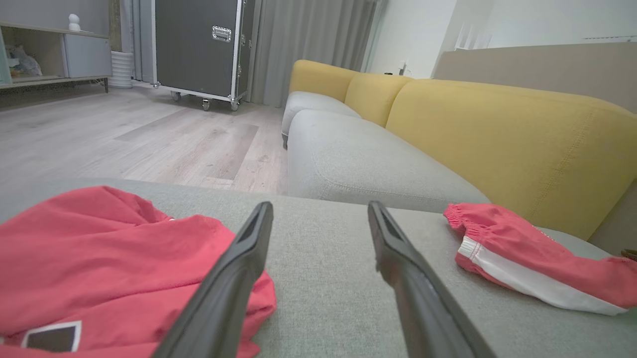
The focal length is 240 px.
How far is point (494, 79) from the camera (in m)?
1.192
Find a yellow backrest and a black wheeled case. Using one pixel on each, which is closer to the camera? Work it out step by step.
Yellow backrest: at (497, 134), depth ≈ 77.2 cm
Black wheeled case: at (199, 44), depth ≈ 205.3 cm
Depths: 77.2 < 205.3
Closer: yellow backrest
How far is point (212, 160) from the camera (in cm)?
131.9
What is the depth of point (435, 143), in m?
1.067
